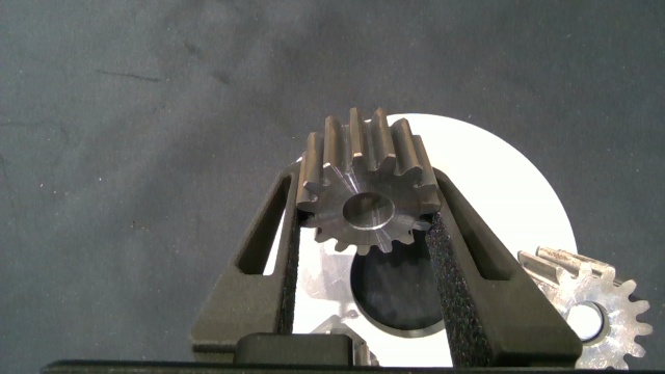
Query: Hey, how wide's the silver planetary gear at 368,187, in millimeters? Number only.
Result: 41
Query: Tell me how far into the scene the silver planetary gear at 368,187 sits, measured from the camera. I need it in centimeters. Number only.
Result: 10
